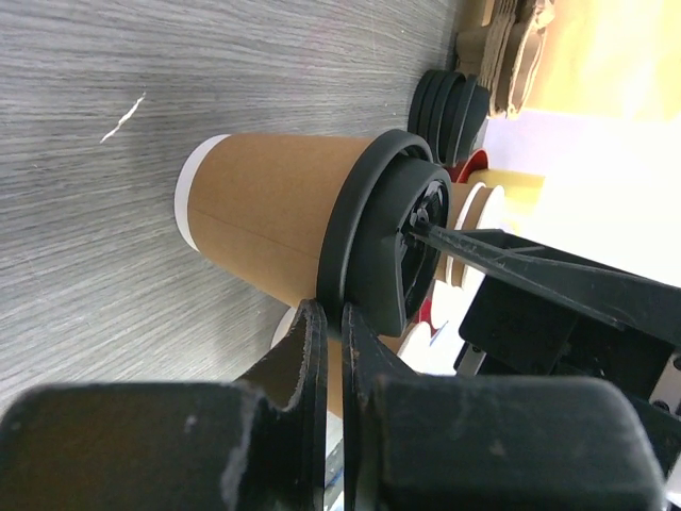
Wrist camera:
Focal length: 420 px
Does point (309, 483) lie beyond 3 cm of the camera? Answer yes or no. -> Yes
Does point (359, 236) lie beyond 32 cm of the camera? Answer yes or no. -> No
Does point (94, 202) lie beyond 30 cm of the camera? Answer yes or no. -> No
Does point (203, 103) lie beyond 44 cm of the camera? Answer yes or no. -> No
